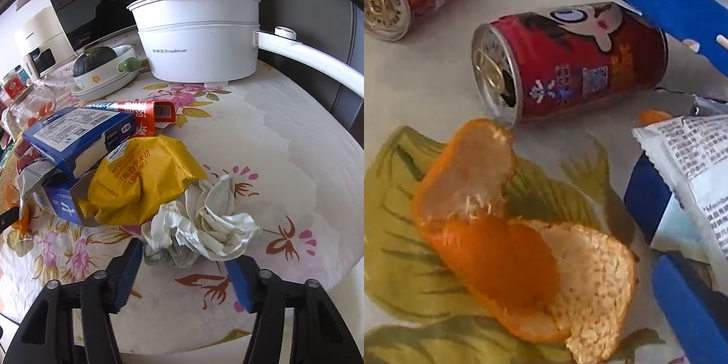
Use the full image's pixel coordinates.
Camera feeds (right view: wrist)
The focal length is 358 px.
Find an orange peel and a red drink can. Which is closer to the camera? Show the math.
Orange peel: pixel (519, 247), depth ≈ 11.7 cm
Red drink can: pixel (578, 67), depth ≈ 13.9 cm
Compare the depths: 11.7 < 13.9
Closer: orange peel
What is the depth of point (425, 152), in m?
0.158
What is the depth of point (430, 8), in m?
0.183
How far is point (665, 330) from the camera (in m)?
0.125
